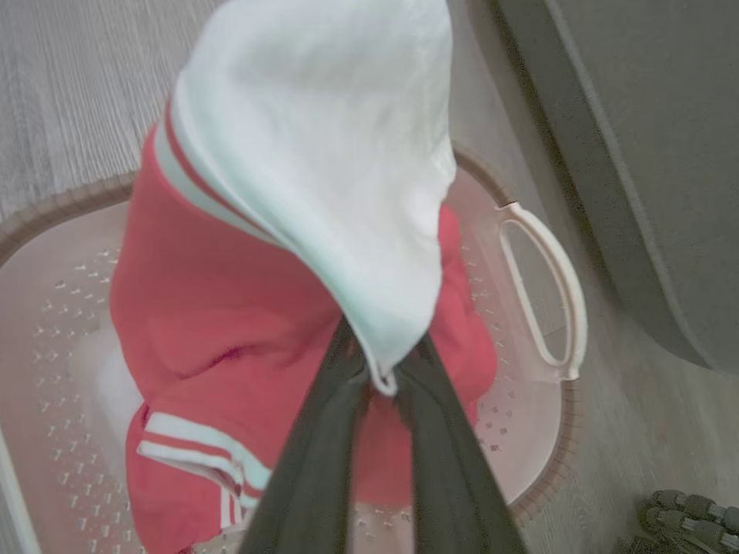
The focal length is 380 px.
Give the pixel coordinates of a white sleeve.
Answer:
[319,154]

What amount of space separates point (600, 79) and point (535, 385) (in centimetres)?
25.8

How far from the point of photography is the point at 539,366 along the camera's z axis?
0.244 meters

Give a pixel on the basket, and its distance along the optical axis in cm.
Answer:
[17,230], 16.2 cm

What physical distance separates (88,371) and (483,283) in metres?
0.263

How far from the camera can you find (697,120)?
24.5cm

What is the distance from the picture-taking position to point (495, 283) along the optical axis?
26.0 cm

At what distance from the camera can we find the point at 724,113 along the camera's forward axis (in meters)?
0.230

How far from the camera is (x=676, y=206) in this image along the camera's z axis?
0.913 feet

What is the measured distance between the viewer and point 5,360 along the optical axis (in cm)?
17.7

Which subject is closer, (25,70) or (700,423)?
(25,70)

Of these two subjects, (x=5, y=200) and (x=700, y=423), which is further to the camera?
(x=700, y=423)

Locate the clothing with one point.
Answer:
(226,307)

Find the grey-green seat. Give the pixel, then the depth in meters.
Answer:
[733, 169], 0.237 meters

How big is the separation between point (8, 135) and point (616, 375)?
64.3 centimetres

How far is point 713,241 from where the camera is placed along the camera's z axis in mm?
264

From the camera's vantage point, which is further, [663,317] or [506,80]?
[506,80]

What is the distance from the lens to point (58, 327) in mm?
210

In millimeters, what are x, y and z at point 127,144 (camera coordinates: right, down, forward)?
(-203, -112, 319)

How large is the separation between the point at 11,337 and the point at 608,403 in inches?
20.77

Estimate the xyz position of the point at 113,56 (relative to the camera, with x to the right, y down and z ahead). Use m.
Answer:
(-0.223, -0.192, 0.324)
